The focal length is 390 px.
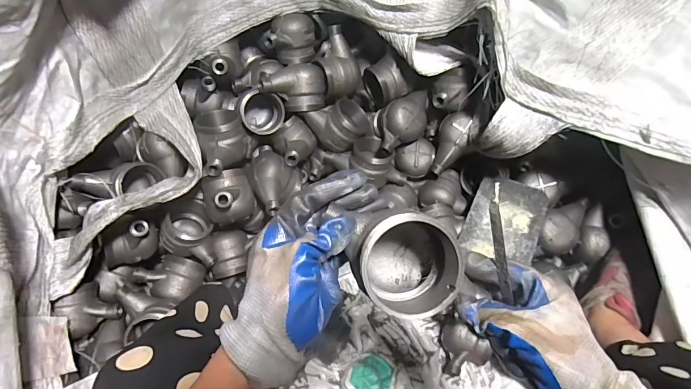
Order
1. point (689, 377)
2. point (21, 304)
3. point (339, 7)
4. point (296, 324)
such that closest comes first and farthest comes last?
point (296, 324)
point (689, 377)
point (21, 304)
point (339, 7)

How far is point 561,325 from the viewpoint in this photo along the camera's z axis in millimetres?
286

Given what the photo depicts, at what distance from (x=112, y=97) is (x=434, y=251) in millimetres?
562

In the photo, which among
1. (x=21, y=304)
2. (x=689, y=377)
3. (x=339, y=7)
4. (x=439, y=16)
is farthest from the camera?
(x=339, y=7)

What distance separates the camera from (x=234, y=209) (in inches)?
25.08

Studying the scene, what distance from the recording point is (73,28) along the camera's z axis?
0.53 m

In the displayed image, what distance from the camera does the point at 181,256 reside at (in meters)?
0.66

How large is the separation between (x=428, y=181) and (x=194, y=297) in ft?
1.65

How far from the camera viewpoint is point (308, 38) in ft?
2.41

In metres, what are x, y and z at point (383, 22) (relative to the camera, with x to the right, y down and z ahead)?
(0.063, -0.288, 0.655)

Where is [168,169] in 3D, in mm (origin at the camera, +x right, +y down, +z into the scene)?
(-304, -43, 669)

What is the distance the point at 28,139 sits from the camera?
536 millimetres

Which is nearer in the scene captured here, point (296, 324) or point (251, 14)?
point (296, 324)

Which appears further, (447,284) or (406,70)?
(406,70)

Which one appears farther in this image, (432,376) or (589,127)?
(432,376)

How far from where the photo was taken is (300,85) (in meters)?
0.68

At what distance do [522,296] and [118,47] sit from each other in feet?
2.04

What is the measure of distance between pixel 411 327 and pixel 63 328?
1.847 ft

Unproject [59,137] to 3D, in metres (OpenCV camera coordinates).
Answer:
(-0.394, -0.078, 0.537)

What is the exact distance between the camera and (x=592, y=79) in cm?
53.2

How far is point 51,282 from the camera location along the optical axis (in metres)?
0.55

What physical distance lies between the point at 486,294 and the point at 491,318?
37 millimetres

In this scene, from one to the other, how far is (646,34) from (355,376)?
709 millimetres
